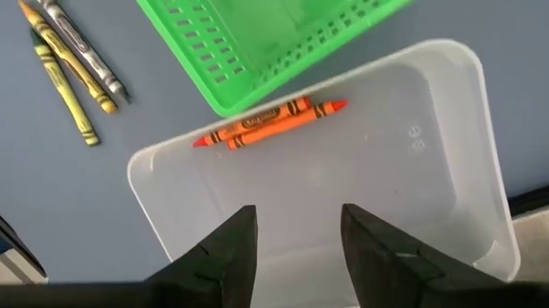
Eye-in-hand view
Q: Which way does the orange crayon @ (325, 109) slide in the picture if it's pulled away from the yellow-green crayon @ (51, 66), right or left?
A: right
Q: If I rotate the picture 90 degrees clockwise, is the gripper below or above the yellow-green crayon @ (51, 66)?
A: below
